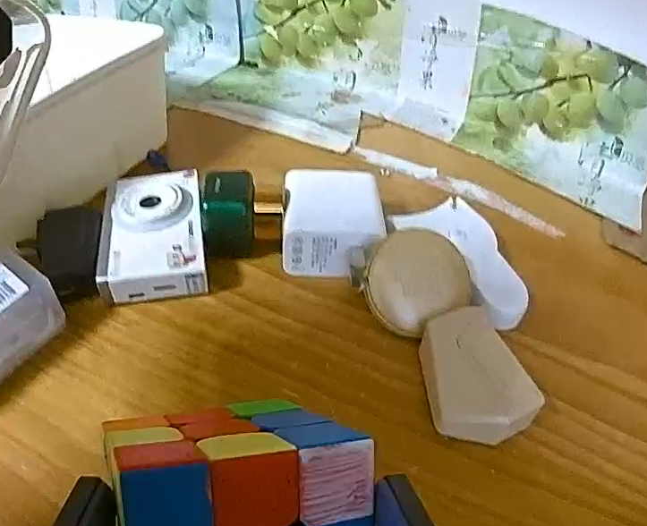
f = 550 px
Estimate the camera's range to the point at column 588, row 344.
I'd estimate 0.275 m.
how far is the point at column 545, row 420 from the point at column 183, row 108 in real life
I'd say 0.346 m.
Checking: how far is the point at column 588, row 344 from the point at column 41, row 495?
That's roughly 0.280 m.
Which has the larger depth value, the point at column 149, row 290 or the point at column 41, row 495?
The point at column 149, row 290 is more distant.
